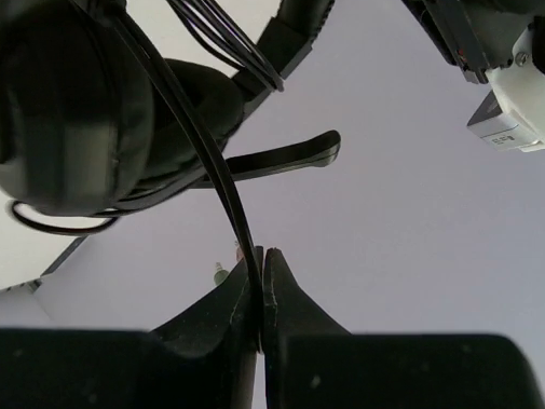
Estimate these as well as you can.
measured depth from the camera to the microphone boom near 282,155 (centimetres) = 22
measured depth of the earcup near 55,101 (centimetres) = 15
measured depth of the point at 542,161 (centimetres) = 61
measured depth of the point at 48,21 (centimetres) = 14
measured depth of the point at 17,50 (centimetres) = 14
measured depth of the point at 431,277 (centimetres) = 66
